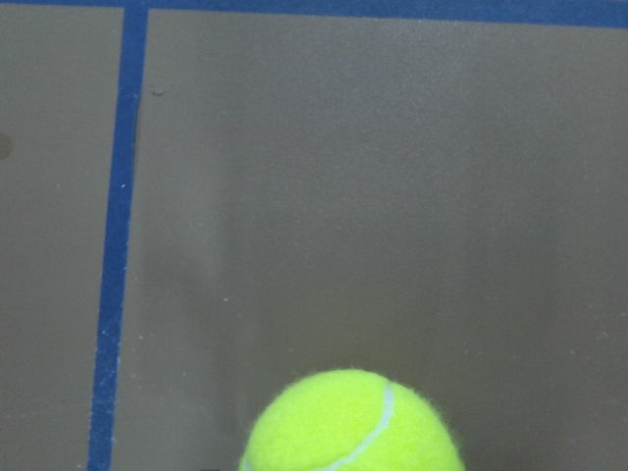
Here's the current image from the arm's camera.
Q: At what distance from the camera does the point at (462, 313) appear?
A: The point at (462, 313) appears at a camera distance of 172 mm.
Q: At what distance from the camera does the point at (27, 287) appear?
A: The point at (27, 287) appears at a camera distance of 187 mm.
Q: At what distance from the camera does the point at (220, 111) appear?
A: The point at (220, 111) appears at a camera distance of 178 mm.
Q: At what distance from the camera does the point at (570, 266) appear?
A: The point at (570, 266) appears at a camera distance of 169 mm.
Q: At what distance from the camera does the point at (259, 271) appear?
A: The point at (259, 271) appears at a camera distance of 178 mm.
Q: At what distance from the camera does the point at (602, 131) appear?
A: The point at (602, 131) appears at a camera distance of 167 mm.
